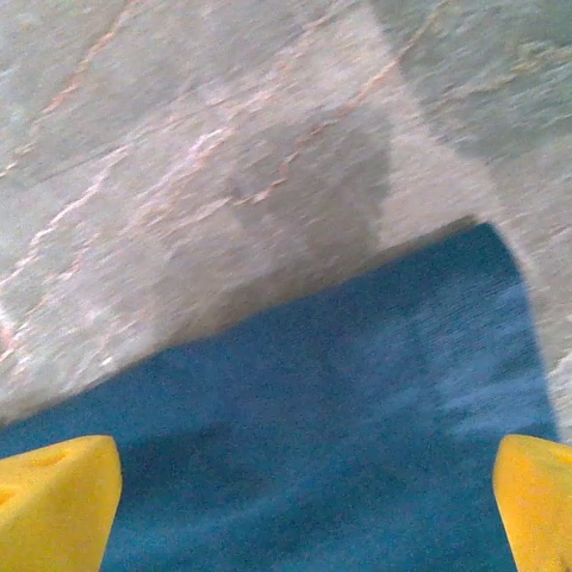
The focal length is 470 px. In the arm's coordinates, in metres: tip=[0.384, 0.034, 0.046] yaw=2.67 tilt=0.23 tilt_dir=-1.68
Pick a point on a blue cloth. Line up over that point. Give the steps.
Blue cloth: at (322, 435)
Going straight down, the gripper lands at: (315, 391)
Gap right in the image ≈ 0.002 m
Gap up in the image ≈ -0.013 m
Image right, in the arm's axes = (cos(yaw), sin(yaw)) = (cos(2.67), sin(2.67)) = (-0.891, 0.454)
Image up, in the arm's axes = (-sin(yaw), cos(yaw)) = (-0.454, -0.891)
Move = gap right × image right + gap up × image up = 0.002 × (-0.891, 0.454) + (-0.013) × (-0.454, -0.891) = (0.004, 0.012) m
Target = tip + move = (0.384, 0.034) + (0.004, 0.012) = (0.388, 0.046) m
Length of the move = √(0.004² + 0.012²) = 0.013 m
Lined up already (within 0.02 m)? 0.013 < 0.02, so yes
